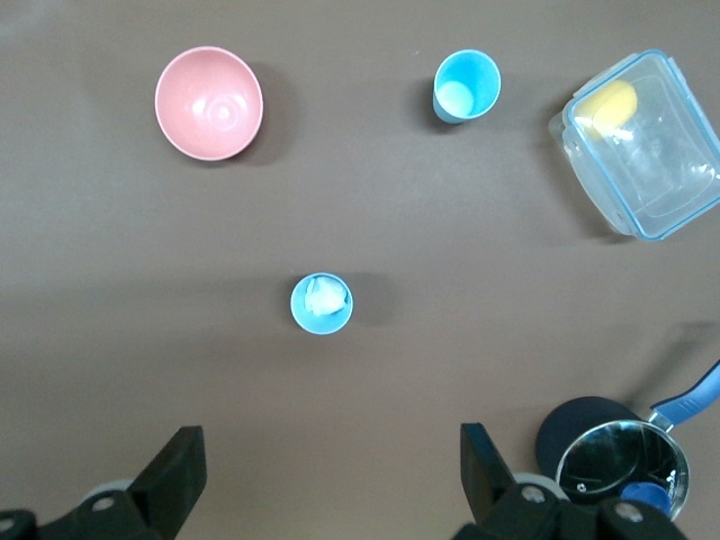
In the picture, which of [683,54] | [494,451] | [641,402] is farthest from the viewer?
[641,402]

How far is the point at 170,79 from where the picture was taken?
1.761 ft

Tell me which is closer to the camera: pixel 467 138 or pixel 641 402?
pixel 467 138

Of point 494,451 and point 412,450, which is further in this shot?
point 412,450

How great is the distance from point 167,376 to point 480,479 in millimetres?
611

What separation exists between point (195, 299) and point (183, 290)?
0.066ft

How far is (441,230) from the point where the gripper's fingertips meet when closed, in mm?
468

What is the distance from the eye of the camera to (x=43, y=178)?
23.54 inches

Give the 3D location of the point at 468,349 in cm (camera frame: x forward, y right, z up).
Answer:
(62.3, 15.1, -11.1)

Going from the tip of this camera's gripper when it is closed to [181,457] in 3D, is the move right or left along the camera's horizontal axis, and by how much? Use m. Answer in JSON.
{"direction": "left", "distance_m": 0.044}

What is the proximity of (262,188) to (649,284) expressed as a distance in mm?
556

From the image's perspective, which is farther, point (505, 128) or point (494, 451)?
point (505, 128)

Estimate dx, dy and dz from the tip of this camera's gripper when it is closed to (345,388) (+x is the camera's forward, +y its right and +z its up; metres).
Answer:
(0.469, -0.014, -0.110)

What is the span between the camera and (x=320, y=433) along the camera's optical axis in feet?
2.110

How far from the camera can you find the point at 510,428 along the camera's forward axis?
63.9 centimetres

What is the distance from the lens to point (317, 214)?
60.0 cm

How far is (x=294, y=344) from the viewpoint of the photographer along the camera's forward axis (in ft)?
2.052

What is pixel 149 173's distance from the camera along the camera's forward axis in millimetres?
595

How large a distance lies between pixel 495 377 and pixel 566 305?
0.469ft

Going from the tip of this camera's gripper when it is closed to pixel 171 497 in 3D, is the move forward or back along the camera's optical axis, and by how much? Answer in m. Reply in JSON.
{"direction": "back", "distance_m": 0.041}

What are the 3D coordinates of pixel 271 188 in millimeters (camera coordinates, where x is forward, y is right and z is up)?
(596, -125, 114)

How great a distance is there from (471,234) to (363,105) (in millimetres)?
228

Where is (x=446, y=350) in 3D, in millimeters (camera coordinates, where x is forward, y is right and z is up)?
(624, 119, -113)

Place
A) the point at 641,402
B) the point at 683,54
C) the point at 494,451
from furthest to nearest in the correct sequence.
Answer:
the point at 641,402, the point at 683,54, the point at 494,451

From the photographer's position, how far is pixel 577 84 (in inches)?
22.51

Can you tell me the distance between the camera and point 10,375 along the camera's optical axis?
0.637 metres

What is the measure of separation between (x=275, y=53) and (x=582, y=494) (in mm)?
723
